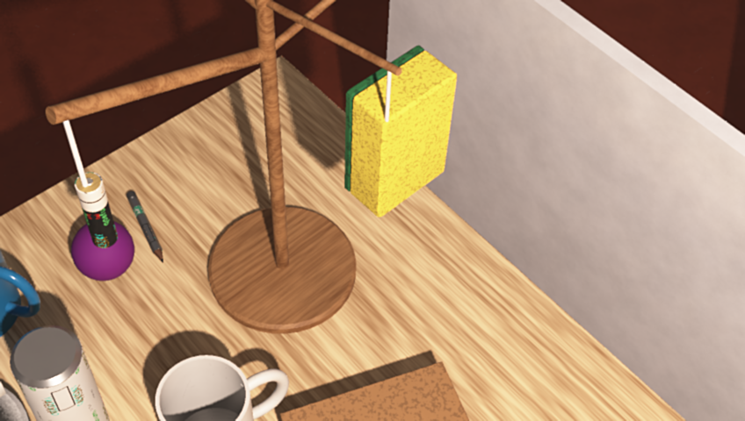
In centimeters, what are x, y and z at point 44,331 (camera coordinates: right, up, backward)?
(-24.8, -9.2, -81.2)

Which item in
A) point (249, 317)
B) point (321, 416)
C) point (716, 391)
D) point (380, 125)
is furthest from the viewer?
point (716, 391)

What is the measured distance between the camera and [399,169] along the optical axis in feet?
2.490

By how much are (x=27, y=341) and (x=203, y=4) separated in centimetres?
162.9

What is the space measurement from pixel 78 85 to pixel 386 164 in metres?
1.583

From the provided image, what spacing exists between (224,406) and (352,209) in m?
0.243

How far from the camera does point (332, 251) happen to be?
100.8 centimetres

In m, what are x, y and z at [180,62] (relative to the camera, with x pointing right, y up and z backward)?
(-0.399, 0.307, -2.231)

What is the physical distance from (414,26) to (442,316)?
417 millimetres

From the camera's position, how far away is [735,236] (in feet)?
3.331

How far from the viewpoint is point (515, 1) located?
3.568ft

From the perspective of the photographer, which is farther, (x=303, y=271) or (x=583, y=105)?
(x=583, y=105)

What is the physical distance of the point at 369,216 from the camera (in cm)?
105.1

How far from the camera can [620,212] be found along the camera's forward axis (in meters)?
1.137

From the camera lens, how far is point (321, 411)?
0.877m

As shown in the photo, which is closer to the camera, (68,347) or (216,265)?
(68,347)

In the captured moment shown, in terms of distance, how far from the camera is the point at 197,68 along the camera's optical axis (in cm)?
72.7
